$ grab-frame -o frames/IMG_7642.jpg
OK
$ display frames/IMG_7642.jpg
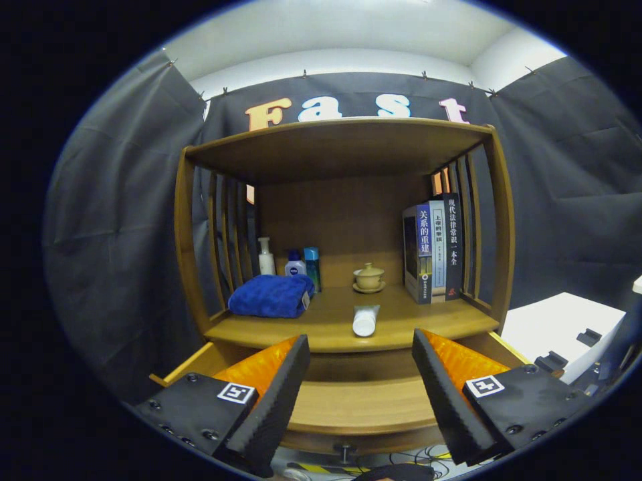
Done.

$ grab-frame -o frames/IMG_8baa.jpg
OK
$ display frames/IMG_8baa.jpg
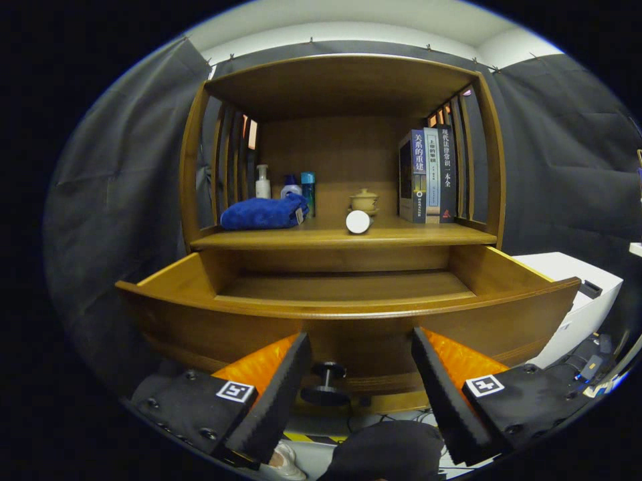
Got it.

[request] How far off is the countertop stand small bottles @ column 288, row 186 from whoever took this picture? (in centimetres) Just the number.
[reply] 63.1
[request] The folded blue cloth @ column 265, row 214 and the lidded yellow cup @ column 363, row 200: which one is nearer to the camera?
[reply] folded blue cloth
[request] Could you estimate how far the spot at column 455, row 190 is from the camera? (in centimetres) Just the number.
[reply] 42.7
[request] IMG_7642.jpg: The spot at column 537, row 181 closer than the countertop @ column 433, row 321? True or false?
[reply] False.
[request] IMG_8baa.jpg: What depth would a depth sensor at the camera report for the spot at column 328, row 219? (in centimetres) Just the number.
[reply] 58.0
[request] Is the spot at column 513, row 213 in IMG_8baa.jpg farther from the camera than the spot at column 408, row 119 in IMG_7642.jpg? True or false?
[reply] True.
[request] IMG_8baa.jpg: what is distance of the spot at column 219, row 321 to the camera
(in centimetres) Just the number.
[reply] 15.4
